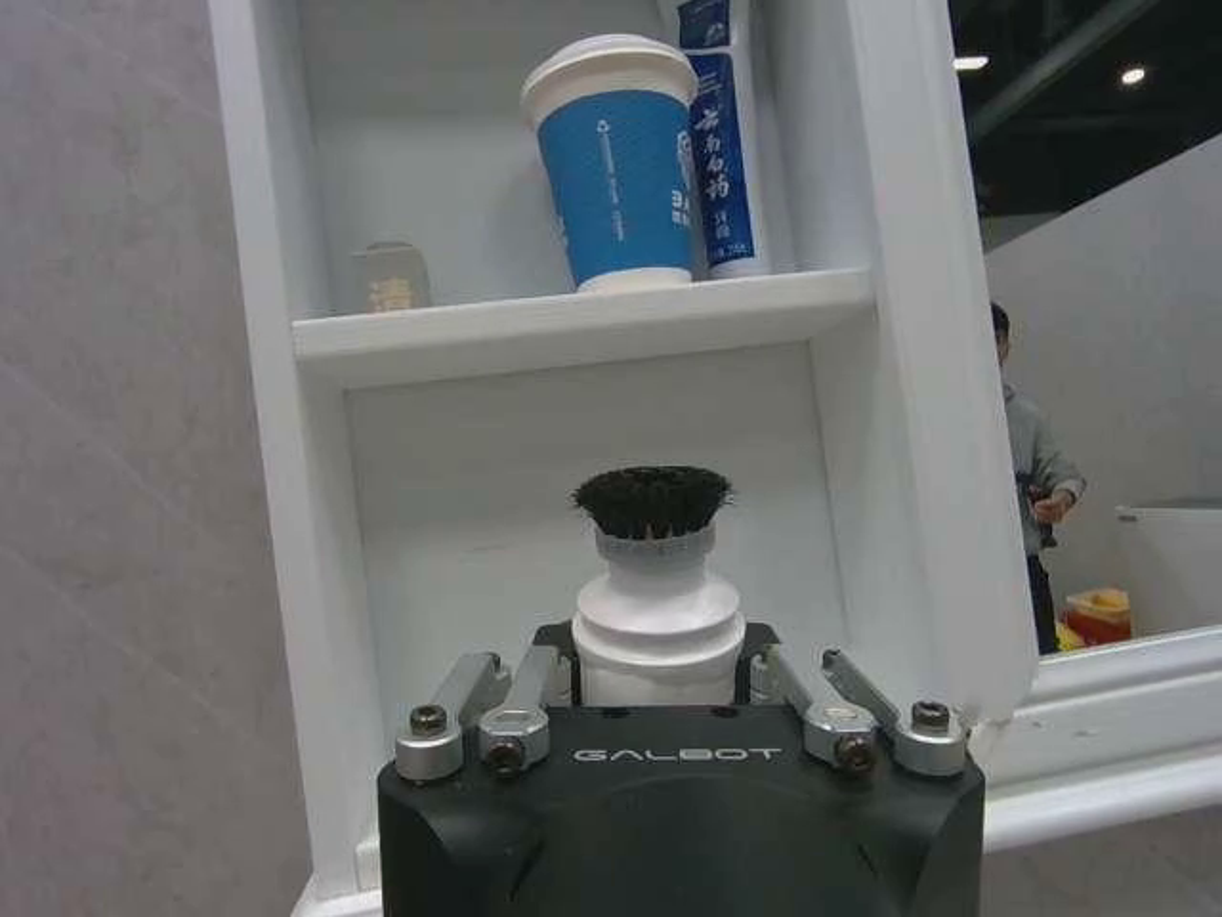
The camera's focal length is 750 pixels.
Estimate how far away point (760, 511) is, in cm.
42.7
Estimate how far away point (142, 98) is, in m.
0.396
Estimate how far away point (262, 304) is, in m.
0.303
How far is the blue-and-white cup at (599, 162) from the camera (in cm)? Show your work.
Real size ~ 6.9 cm
Endpoints: (545, 162), (690, 162)
Size in pixels = 690 - 545 = 145 px
Distance from the camera = focal length * real size / size in pixels = 750 * 6.9 / 145 = 35.7 cm
